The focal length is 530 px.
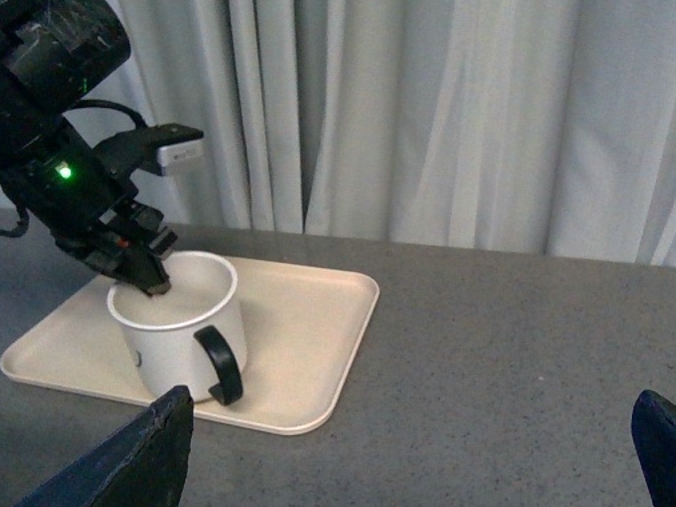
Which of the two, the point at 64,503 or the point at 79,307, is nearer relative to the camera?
the point at 64,503

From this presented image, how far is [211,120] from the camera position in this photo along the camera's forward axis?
64.7 cm

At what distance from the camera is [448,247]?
2.153 ft

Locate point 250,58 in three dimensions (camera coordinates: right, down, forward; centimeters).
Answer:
(-9.4, -21.0, 59.2)

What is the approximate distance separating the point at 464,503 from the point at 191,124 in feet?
1.79

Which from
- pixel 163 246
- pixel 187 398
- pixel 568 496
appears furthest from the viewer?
pixel 163 246

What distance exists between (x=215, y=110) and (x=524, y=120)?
0.35 m

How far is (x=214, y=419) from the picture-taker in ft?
1.36

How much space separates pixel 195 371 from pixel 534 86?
43.5cm

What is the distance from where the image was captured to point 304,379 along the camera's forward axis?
454 mm

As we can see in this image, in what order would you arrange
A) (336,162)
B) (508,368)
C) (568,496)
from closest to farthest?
(568,496)
(508,368)
(336,162)

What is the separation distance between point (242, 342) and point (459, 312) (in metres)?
0.22

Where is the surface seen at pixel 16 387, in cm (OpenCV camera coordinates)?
(-27.6, 11.6, 46.3)

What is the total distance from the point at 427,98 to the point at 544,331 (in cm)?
26.4

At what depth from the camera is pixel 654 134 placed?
498 millimetres

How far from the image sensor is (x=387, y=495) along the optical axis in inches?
13.76

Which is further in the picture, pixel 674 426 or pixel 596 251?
pixel 596 251

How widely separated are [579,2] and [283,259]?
16.08 inches

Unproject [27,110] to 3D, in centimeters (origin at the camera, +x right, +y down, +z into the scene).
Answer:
(-18.3, -8.4, 32.7)

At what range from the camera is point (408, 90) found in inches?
22.24

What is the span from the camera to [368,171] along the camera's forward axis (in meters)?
0.65

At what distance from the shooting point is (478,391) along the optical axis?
1.416ft

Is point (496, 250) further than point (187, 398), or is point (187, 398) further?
point (496, 250)
